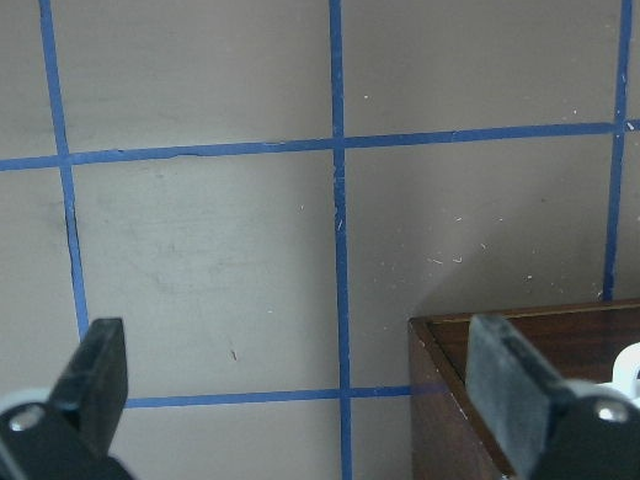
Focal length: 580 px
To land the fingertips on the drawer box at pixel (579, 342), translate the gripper 24 cm to the right, 15 cm down and 28 cm forward.
